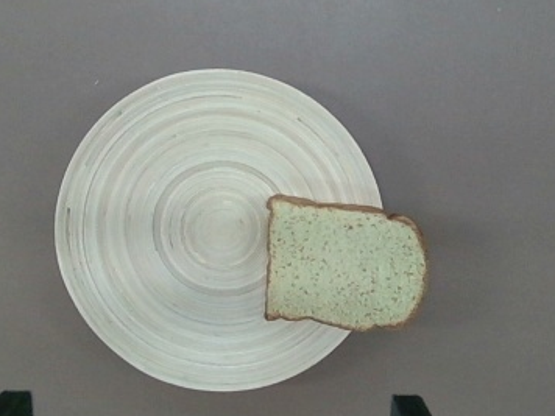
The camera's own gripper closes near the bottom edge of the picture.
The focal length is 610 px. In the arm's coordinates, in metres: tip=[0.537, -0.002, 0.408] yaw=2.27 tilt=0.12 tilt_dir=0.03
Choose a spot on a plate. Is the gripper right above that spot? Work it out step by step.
Plate: at (173, 175)
Going straight down, the gripper lands at: (273, 167)
Offset right in the picture ≈ -0.093 m
Offset up in the picture ≈ -0.007 m
Picture right, in the arm's axes = (cos(yaw), sin(yaw)) = (cos(2.27), sin(2.27)) = (-0.644, 0.765)
Picture up, in the arm's axes = (-sin(yaw), cos(yaw)) = (-0.765, -0.644)
Move = offset right × picture right + offset up × picture up = -0.093 × (-0.644, 0.765) + (-0.007) × (-0.765, -0.644) = (0.065, -0.067) m
Goal = tip + move = (0.537, -0.002) + (0.065, -0.067) = (0.602, -0.069) m
Length of the move = √(0.065² + (-0.067)²) = 0.093 m
Lined up (within 0.02 m)? 0.093 ≥ 0.02, so no
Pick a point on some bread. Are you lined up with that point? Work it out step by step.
Bread: at (346, 264)
Going straight down, the gripper lands at: (273, 167)
Offset right in the picture ≈ 0.064 m
Offset up in the picture ≈ -0.079 m
Picture right, in the arm's axes = (cos(yaw), sin(yaw)) = (cos(2.27), sin(2.27)) = (-0.644, 0.765)
Picture up, in the arm's axes = (-sin(yaw), cos(yaw)) = (-0.765, -0.644)
Move = offset right × picture right + offset up × picture up = 0.064 × (-0.644, 0.765) + (-0.079) × (-0.765, -0.644) = (0.019, 0.100) m
Goal = tip + move = (0.537, -0.002) + (0.019, 0.100) = (0.556, 0.098) m
Length of the move = √(0.019² + 0.100²) = 0.102 m
Lined up (within 0.02 m)? 0.102 ≥ 0.02, so no
